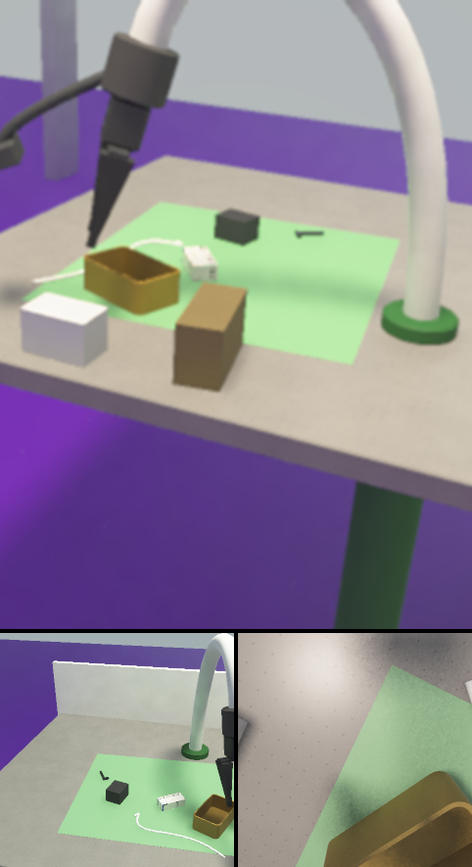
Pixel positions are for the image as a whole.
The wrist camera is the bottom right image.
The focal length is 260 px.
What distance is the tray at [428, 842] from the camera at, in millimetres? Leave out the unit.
197
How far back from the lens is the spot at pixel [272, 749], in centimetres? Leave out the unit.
18.0
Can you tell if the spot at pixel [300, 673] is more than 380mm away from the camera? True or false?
false
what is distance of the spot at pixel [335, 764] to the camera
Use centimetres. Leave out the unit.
18.2
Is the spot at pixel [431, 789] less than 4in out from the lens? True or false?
false
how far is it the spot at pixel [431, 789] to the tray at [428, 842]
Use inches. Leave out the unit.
2.2
